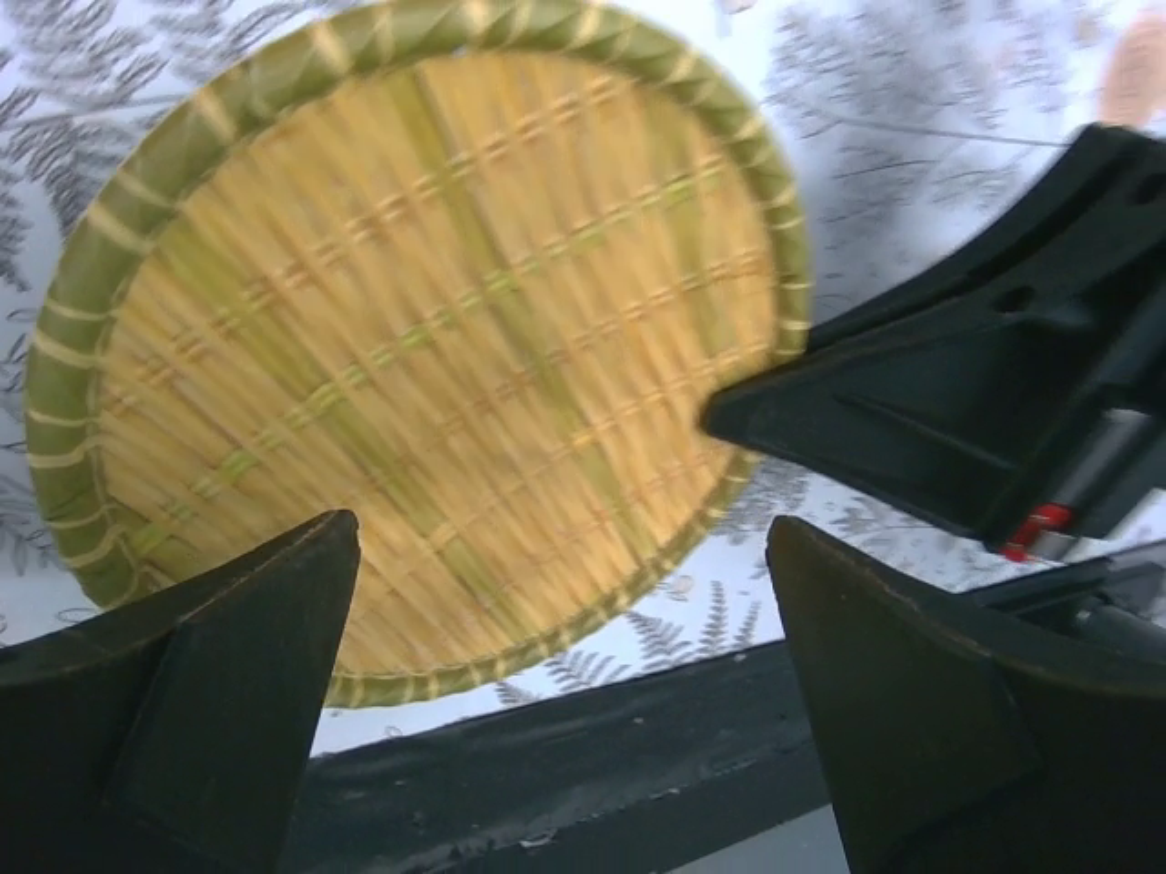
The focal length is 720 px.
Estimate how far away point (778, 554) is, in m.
0.145
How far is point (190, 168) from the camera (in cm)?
12.4
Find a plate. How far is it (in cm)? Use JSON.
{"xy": [403, 310], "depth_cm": 16.2}
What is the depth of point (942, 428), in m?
0.188
